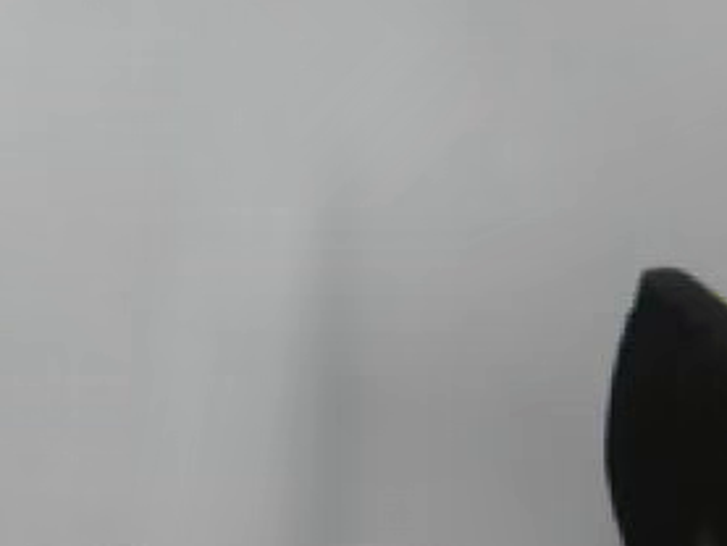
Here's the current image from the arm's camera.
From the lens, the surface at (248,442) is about 10.6 in away.
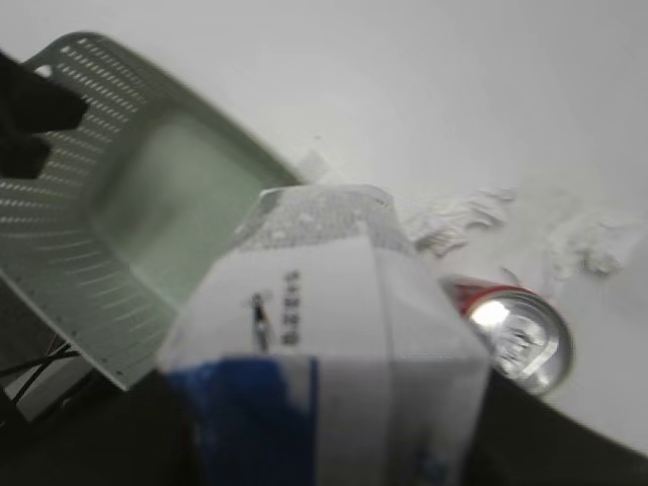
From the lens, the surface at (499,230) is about 15.0 in away.
